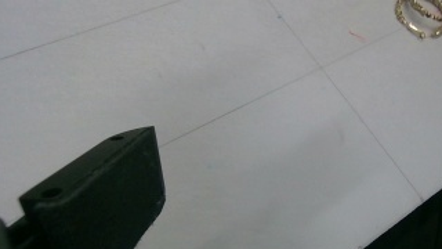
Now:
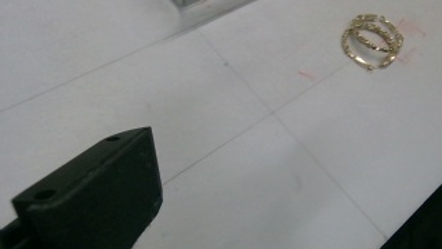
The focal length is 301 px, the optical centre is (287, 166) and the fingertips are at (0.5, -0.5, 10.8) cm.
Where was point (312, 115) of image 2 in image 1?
[360, 75]
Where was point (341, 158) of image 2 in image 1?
[385, 119]
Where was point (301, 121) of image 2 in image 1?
[349, 78]
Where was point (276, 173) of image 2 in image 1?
[320, 125]
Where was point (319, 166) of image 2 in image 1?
[363, 124]
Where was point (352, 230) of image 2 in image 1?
[390, 188]
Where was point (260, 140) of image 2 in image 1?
[307, 92]
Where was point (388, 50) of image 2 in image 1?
out of view
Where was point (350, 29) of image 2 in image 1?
out of view
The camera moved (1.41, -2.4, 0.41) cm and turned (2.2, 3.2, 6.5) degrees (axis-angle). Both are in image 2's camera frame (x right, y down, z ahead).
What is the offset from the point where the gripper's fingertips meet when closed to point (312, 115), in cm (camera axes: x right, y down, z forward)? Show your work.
Same point in image 1: (360, 75)
Lens distortion: small
Corrected for the turn = (360, 75) rotated by (-2.2, -3.2, -6.5) degrees = (332, 82)
Shift in y = 82 - 115 = -33 px
Pixels from centre = 82 - 166 = -84 px
Depth = (focal length · move down - pixels from centre · move ahead) / shift = (301 · (-2.4) - (-84) · 0.41) / (-33) = (-722.4 - (-34.44)) / (-33) = -687.96 / (-33) = 20.8 cm
Right of the camera = (x - centre x) · depth / focal length = (312 - 287) · 20.8 / 301 = 1.7 cm
Down from the camera = (y - centre y) · depth / focal length = (115 - 166) · 20.8 / 301 = -3.5 cm
Offset = (right, down, depth) - fingertips = (1.7, -3.5, 20.8) - (0.5, -0.5, 10.8) = (1.2, -3.0, 10.0) cm
Would closing now pinch that exact spot? no
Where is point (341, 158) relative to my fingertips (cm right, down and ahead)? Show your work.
Same point in image 1: (385, 119)
Lens distortion: small
Corrected for the turn = (385, 119) rotated by (-2.2, -3.2, -6.5) degrees = (361, 122)
Shift in y = 122 - 158 = -36 px
Pixels from centre = 122 - 166 = -44 px
Depth = (focal length · move down - pixels from centre · move ahead) / shift = (301 · (-2.4) - (-44) · 0.41) / (-36) = (-722.4 - (-18.04)) / (-36) = -704.36 / (-36) = 19.6 cm
Right of the camera = (x - centre x) · depth / focal length = (341 - 287) · 19.6 / 301 = 3.5 cm
Down from the camera = (y - centre y) · depth / focal length = (158 - 166) · 19.6 / 301 = -0.5 cm
Offset = (right, down, depth) - fingertips = (3.5, -0.5, 19.6) - (0.5, -0.5, 10.8) = (3.0, 0.0, 8.8) cm
Would closing now pinch that exact spot? no
